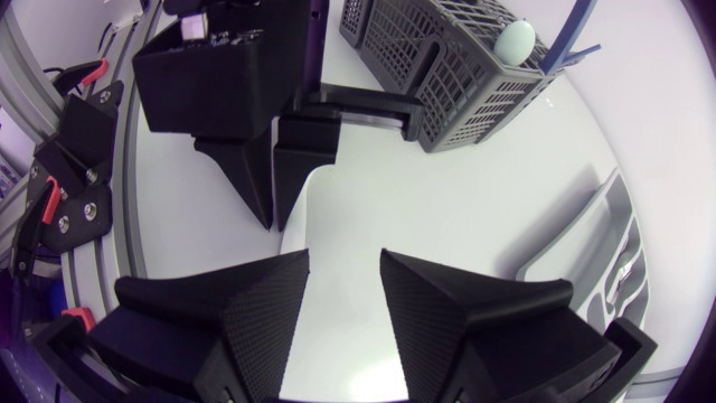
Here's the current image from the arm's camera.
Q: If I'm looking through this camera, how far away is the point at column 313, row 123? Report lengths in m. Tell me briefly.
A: From the lens, the point at column 313, row 123 is about 0.115 meters away.
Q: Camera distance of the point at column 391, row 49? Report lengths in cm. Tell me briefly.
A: The depth of the point at column 391, row 49 is 22.0 centimeters.
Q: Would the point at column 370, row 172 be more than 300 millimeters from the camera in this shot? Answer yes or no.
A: no
